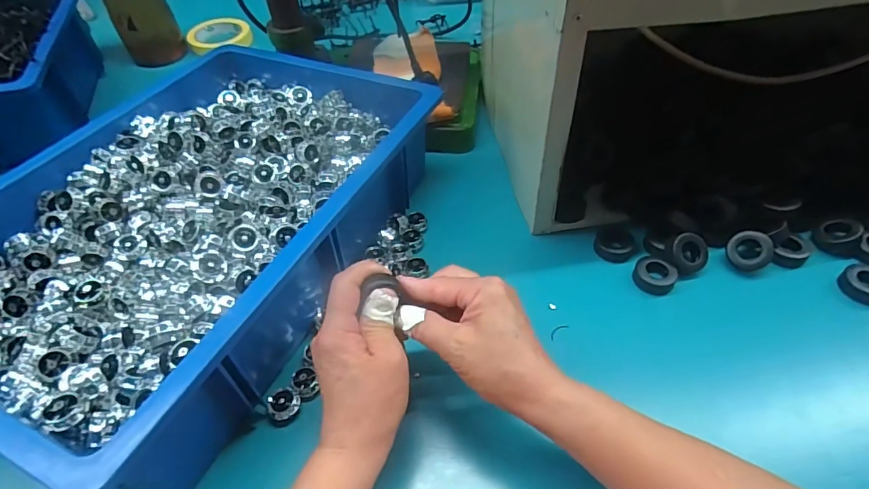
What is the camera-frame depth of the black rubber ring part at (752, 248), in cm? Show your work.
Edge pixels: (725, 250), (774, 250)
True span across the line of sight: about 4.7 cm
Span in pixels = 774 - 725 = 49 px
Focal length: about 460 px
Distance from the camera = focal length * true span / span in pixels = 460 * 4.7 / 49 = 44.1 cm
